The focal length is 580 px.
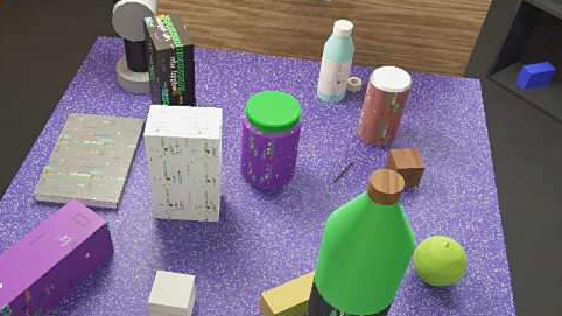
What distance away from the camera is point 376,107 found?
3.199 ft

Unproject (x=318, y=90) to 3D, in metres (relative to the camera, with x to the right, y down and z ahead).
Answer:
(0.068, -0.125, 1.111)

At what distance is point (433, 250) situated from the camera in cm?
80.0

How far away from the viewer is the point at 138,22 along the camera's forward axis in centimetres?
99.1

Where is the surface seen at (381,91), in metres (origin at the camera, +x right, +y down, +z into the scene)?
(0.156, -0.103, 0.951)

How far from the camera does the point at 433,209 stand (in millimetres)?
935

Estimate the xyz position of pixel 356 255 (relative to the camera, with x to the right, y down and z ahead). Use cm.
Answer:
(7.0, 9.2, 55.2)

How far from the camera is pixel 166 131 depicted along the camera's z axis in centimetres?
76.4

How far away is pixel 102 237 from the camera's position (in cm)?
77.3

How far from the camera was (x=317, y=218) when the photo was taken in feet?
2.957

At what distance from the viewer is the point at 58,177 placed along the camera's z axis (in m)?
0.893

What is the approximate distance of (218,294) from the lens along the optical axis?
2.579 feet
